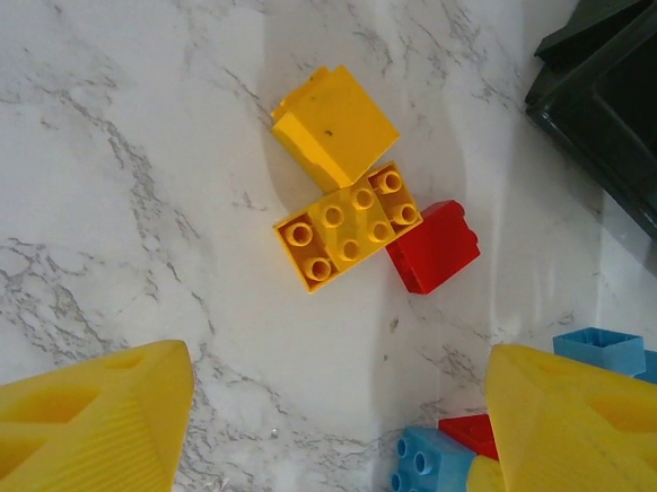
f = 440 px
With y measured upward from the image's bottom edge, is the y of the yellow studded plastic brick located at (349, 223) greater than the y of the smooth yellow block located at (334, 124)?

no

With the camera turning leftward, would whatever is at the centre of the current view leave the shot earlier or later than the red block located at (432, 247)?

later

